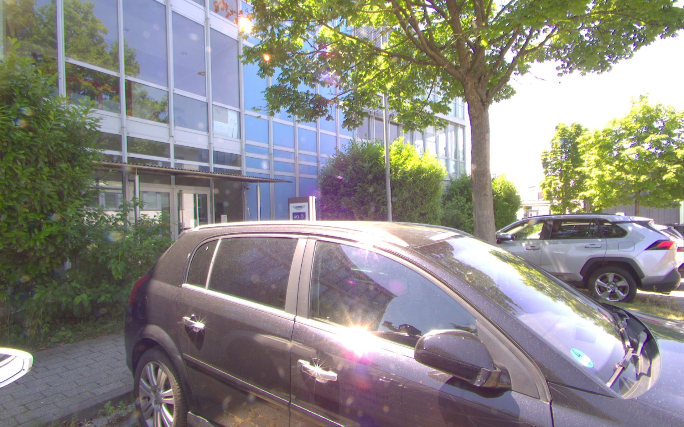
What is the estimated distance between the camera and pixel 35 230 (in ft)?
13.3

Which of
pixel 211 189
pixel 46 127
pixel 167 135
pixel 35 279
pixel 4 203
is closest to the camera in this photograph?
pixel 4 203

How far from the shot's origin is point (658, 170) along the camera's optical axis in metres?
18.9

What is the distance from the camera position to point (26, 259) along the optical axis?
4.28 meters

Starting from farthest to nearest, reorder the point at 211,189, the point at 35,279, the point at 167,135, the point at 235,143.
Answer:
the point at 235,143, the point at 211,189, the point at 167,135, the point at 35,279

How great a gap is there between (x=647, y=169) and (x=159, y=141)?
77.6 feet

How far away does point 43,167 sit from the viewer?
4.16 m

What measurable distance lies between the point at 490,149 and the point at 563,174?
2435 cm

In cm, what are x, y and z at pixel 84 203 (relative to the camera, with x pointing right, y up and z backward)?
(-330, 21, -447)

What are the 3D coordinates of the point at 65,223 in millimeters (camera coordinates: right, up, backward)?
(-3486, -38, -4401)

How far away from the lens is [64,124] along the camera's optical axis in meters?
4.32

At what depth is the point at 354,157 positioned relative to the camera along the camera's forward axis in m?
11.9

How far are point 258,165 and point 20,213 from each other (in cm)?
838

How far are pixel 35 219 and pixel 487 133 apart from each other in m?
5.93

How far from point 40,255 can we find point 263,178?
829 cm

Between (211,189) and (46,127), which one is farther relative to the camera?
(211,189)

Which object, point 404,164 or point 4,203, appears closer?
point 4,203

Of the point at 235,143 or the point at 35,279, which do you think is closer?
the point at 35,279

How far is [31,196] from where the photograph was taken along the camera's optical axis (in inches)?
156

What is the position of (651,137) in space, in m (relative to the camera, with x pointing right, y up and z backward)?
(16.55, 4.23, -18.75)

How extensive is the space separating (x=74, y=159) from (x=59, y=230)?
4.53 ft

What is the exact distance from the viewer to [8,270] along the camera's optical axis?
4.18 m

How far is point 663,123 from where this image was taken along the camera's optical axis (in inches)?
754
